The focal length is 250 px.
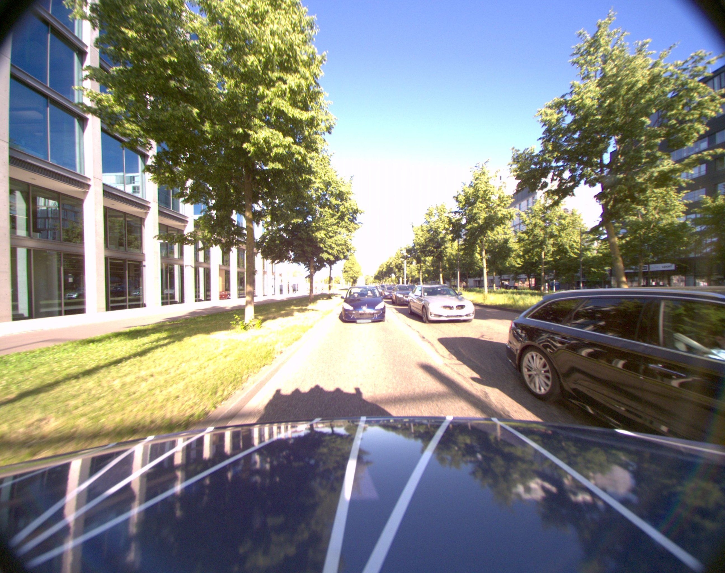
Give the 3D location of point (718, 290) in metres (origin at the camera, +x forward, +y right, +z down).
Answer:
(32.21, 44.85, 0.13)

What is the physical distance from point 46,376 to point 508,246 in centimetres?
4407

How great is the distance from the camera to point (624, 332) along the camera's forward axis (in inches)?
93.3

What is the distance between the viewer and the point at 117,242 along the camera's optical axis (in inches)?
1069

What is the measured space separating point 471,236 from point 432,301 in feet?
34.5

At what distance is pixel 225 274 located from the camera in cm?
3026

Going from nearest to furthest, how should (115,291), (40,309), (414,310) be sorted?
(414,310)
(40,309)
(115,291)

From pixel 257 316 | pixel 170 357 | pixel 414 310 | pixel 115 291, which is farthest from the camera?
pixel 115 291

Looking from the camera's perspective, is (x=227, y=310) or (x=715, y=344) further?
(x=227, y=310)

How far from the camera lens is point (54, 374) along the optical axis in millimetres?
4666

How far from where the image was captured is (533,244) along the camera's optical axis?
31.2 meters

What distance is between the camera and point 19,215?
44.4ft

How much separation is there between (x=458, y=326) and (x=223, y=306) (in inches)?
694

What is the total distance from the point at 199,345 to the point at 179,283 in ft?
65.6

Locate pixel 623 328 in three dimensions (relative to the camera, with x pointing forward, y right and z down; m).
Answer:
(2.39, 2.44, 0.37)

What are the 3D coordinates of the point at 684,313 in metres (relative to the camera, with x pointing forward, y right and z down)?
(2.25, 2.84, 0.22)

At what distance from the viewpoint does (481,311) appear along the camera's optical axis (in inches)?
586

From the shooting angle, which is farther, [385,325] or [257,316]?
[257,316]

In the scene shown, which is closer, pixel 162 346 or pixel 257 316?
pixel 162 346

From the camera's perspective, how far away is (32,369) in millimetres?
5189

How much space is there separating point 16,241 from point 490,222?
2467cm

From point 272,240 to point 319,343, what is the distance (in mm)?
11664

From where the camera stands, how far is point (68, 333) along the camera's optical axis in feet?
29.4
